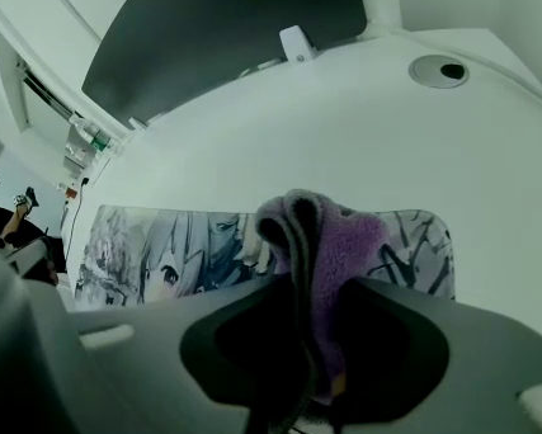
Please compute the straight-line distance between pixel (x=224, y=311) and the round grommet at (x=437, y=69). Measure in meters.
I'd say 0.269 meters.
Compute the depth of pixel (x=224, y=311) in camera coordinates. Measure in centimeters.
6.8 centimeters or so.
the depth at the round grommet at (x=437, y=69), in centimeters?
11.5 centimeters, roughly.
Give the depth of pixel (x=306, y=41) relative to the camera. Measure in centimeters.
I'd estimate 20.8 centimeters.
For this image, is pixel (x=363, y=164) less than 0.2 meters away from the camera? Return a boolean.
true
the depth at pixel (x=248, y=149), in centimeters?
That's 22.0 centimeters.
